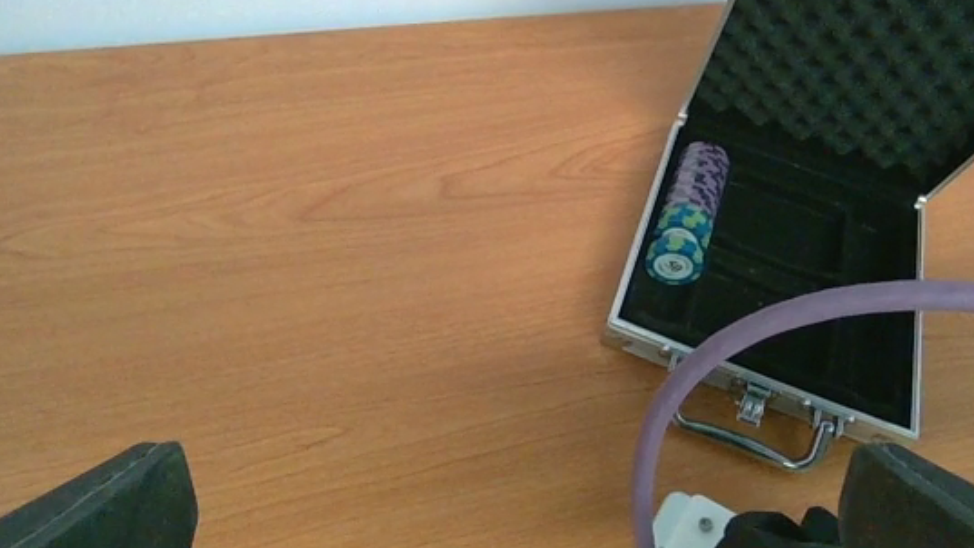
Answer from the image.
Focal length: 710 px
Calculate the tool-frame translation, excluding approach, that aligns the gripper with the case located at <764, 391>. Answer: Move 157 mm right and 208 mm down.
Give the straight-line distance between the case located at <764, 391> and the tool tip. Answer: Around 392 mm, I'd say.
